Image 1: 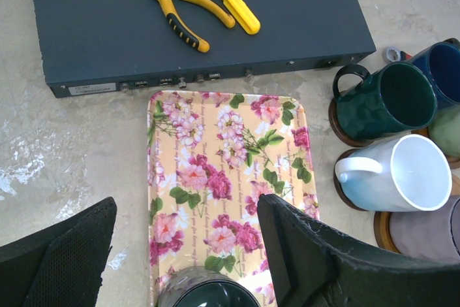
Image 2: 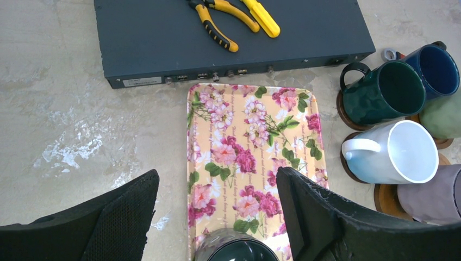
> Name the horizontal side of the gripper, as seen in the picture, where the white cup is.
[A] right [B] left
A
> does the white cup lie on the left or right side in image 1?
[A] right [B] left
A
